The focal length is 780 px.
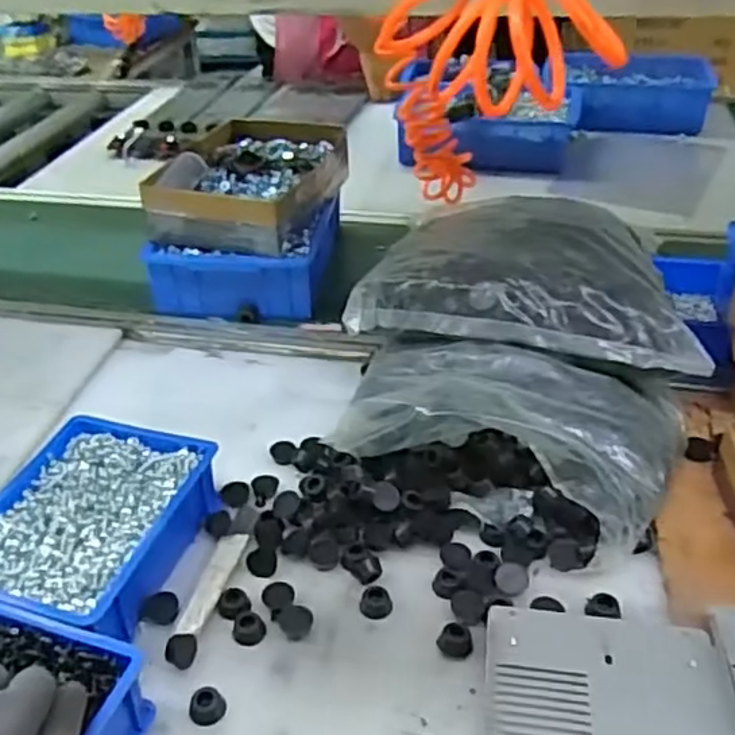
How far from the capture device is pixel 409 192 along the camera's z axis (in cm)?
126.6

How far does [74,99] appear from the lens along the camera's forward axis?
1.867 m

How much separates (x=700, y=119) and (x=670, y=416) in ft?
2.841

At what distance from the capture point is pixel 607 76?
4.928ft

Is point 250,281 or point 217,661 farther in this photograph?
point 250,281

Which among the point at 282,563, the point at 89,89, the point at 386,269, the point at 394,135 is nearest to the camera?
the point at 282,563

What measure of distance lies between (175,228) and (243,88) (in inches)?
37.59

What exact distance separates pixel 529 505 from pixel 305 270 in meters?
0.387

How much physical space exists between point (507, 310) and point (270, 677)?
14.61 inches

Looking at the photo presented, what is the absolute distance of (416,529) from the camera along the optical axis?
0.643 meters

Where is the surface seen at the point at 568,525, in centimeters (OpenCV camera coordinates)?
(16.0, 12.7, 63.0)

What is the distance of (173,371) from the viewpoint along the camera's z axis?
34.18 inches

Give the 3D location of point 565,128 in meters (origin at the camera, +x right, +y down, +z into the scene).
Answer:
(0.318, -0.385, 1.286)

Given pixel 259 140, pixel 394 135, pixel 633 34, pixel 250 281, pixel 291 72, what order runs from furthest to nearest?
pixel 291 72 > pixel 633 34 > pixel 394 135 > pixel 259 140 > pixel 250 281

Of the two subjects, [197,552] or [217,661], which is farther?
[197,552]

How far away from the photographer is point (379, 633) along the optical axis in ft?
1.903

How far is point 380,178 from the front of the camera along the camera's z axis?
1283 millimetres

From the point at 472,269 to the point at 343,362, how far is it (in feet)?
0.663

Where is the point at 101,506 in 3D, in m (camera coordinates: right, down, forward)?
(-0.218, 0.114, 0.628)

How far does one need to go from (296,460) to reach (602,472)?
272 millimetres

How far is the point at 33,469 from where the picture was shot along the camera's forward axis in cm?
64.4

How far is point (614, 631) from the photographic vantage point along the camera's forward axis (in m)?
0.562

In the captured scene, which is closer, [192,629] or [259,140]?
[192,629]
